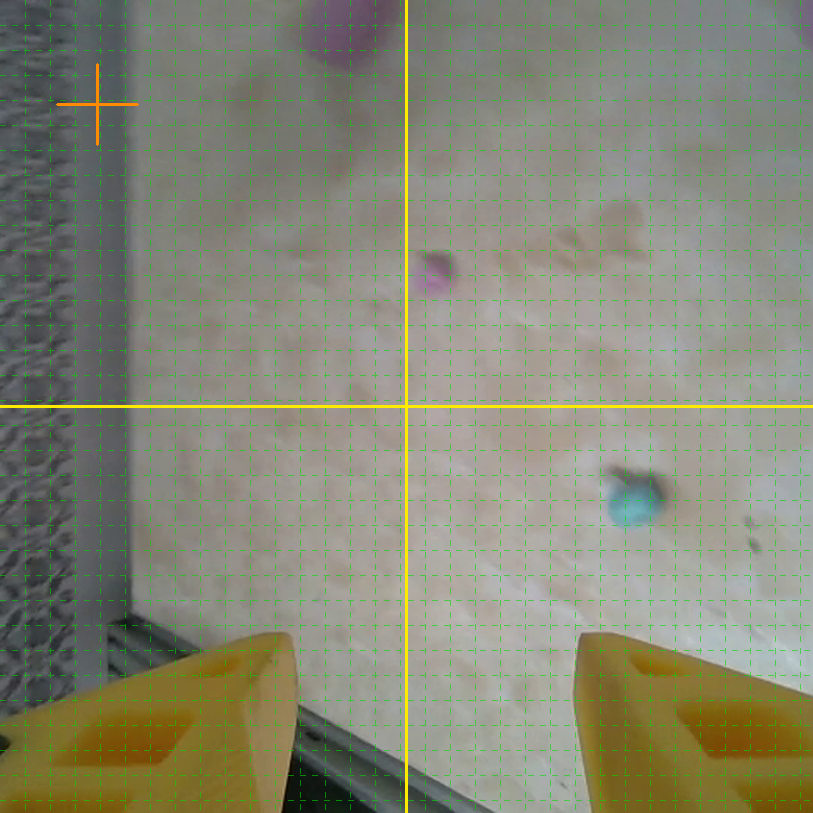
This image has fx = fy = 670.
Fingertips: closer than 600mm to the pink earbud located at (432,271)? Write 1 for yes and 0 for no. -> 1
